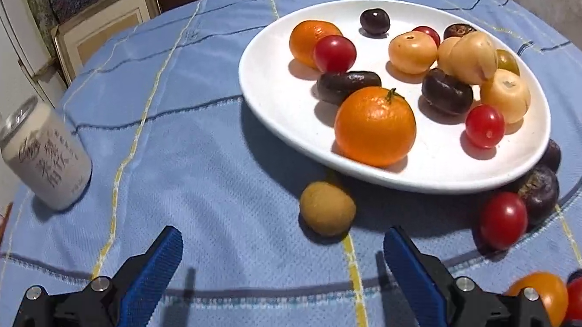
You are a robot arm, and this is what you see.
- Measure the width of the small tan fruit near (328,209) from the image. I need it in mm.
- approximately 29 mm
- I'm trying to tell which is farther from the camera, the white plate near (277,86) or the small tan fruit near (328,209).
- the white plate
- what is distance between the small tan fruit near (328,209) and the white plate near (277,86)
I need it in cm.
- approximately 11.8 cm
